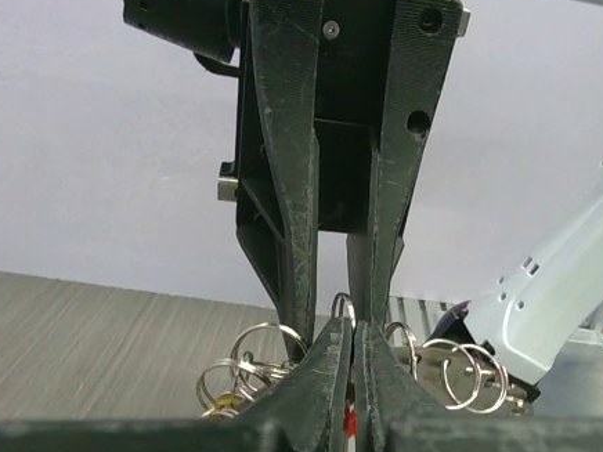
Operator: depth from camera for the spot at pixel x=216, y=112
Answer in a sentence.
Robot: The depth at the spot at pixel x=216, y=112 is 659 millimetres.
Operator: Check: the spot at pixel x=426, y=46 nearer than 100 millimetres to camera?
Robot: no
Operator: am i right that the spot at pixel x=313, y=38 is further from camera than the spot at pixel x=231, y=314
Robot: no
Operator: Give me the range from the camera to the spot at pixel x=564, y=91. Answer in a sentence.
Robot: The z-distance from the camera to the spot at pixel x=564, y=91 is 619 millimetres.
Operator: I'd like the distance from the camera to the spot at pixel x=46, y=62. Answer in a sentence.
Robot: Measured from the camera, the spot at pixel x=46, y=62 is 657 millimetres away.
Operator: How far away from the viewer does the spot at pixel x=519, y=7 sit? Answer in a sentence.
Robot: The spot at pixel x=519, y=7 lies at roughly 591 millimetres from the camera.
